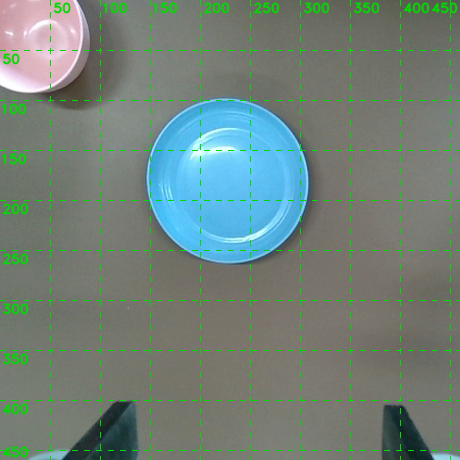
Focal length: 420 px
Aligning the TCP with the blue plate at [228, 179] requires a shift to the left.
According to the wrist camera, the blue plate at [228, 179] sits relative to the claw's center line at 0.12 meters up.
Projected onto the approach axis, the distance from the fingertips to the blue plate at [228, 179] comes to 0.39 meters.
